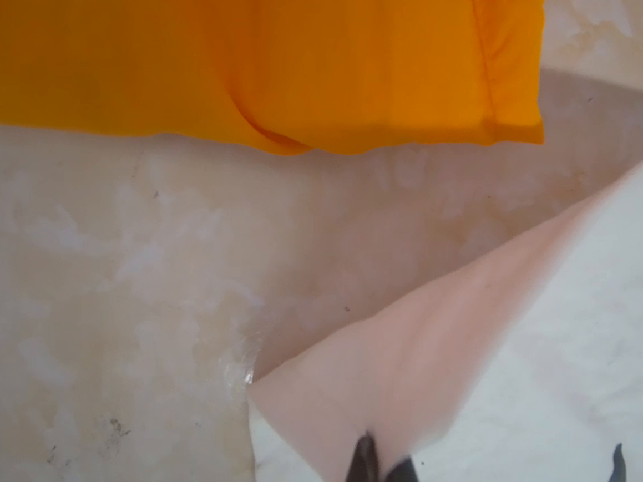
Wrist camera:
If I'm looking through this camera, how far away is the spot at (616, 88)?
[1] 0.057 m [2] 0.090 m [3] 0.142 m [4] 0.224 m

[3]

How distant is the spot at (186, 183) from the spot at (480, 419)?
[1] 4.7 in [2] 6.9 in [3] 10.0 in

[2]

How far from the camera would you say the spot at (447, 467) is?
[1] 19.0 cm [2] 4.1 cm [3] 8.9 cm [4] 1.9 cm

[1]

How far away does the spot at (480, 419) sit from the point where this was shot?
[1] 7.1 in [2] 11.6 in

[1]

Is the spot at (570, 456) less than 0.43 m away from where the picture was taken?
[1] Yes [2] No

[1]

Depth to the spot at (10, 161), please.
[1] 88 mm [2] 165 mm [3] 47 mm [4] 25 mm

[2]

